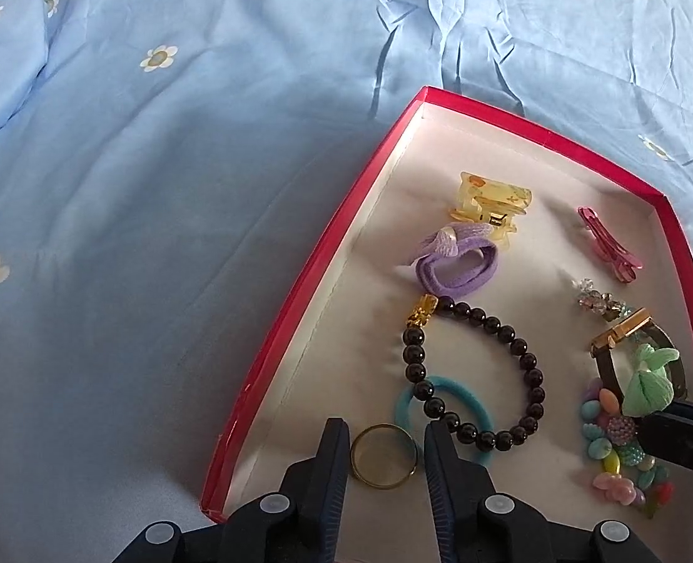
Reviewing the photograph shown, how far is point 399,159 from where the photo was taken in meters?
0.23

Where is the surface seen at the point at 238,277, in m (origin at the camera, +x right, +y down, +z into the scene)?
(-0.048, -0.003, 0.168)

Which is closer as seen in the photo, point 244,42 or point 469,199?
point 469,199

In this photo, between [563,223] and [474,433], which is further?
[563,223]

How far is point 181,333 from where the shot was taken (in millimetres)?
149

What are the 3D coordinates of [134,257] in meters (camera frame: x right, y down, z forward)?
(-0.116, -0.016, 0.189)

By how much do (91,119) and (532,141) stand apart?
1.293 feet

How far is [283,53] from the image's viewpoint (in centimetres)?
36.3

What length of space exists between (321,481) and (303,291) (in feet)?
0.22

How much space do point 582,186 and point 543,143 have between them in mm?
45

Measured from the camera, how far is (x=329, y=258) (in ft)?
0.50

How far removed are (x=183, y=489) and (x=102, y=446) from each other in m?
0.04

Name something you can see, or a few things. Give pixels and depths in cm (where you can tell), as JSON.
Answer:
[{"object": "pastel bead bracelet", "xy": [622, 455]}, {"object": "pink clip", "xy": [610, 241], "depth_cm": 19.9}, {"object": "red-rimmed box", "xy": [303, 292], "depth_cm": 13.3}, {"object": "teal hair tie", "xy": [473, 406]}, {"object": "gold ring", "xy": [383, 456]}, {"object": "purple hair tie", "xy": [457, 267]}]

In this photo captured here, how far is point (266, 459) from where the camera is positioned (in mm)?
116

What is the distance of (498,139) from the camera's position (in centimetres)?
26.1

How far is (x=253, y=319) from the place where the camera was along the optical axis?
15.3cm

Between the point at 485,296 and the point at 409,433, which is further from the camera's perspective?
the point at 485,296

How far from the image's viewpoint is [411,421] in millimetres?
128
